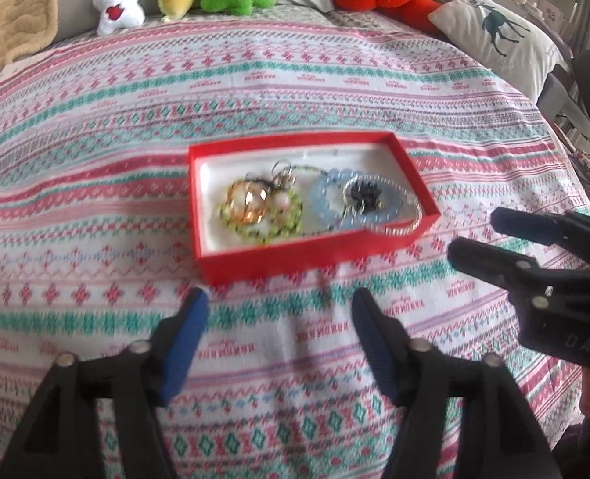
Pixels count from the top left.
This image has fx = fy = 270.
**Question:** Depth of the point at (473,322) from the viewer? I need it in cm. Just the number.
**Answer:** 20.8

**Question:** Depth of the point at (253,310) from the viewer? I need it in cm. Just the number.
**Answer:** 18.9

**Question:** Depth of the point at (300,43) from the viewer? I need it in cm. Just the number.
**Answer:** 33.9

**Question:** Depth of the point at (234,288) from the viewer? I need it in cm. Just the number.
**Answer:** 19.6

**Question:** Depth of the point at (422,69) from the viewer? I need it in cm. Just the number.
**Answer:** 37.5

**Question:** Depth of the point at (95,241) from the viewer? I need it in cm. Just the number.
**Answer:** 17.5

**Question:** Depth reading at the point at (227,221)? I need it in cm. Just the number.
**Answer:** 17.7

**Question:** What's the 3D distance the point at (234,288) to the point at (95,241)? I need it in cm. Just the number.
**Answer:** 12.3

